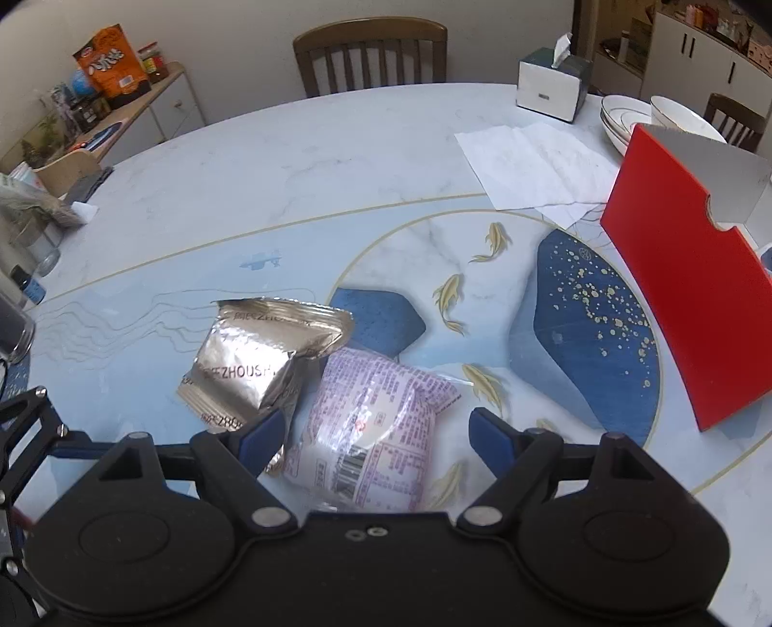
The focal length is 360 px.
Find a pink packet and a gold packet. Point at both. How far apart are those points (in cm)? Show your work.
Pink packet: at (377, 429), depth ≈ 16.1 cm
Gold packet: at (256, 357), depth ≈ 18.6 cm
Gap in the image plane ≈ 7.2 cm
Depth gap = 18.6 - 16.1 = 2.5 cm
Total distance = √(gap in the image plane² + depth gap²) = √(7.2² + 2.5²) = 7.6 cm
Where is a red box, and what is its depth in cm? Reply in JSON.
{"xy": [685, 299], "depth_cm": 18.3}
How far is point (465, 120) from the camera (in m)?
0.38
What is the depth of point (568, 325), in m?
0.23
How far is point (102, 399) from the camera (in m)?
0.23
